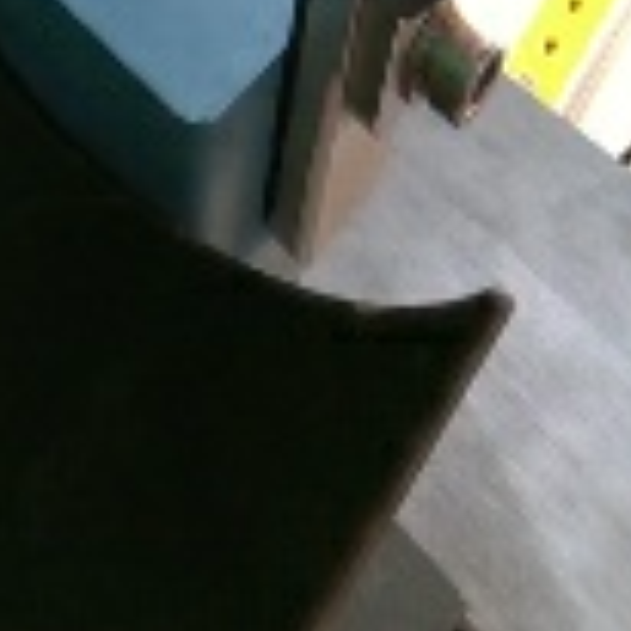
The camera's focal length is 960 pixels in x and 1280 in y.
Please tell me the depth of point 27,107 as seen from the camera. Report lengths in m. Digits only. 0.118
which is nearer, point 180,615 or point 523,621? point 180,615
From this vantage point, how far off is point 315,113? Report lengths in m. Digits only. 0.110
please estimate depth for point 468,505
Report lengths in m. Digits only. 0.341
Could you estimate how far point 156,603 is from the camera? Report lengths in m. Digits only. 0.108
